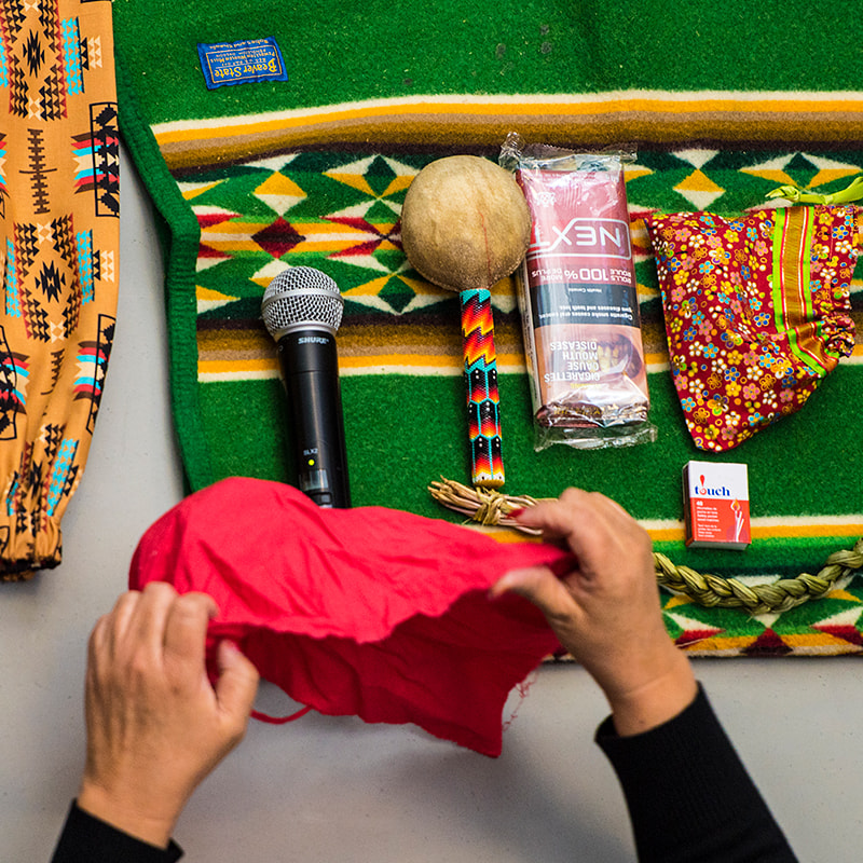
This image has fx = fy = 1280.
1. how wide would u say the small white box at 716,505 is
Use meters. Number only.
0.040
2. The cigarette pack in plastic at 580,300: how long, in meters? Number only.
0.191
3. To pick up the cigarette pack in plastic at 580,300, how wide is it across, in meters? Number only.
0.075
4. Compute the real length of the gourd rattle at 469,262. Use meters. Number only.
0.207
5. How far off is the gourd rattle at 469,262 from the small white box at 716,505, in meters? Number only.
0.217
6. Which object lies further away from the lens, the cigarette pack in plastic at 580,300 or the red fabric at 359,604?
cigarette pack in plastic
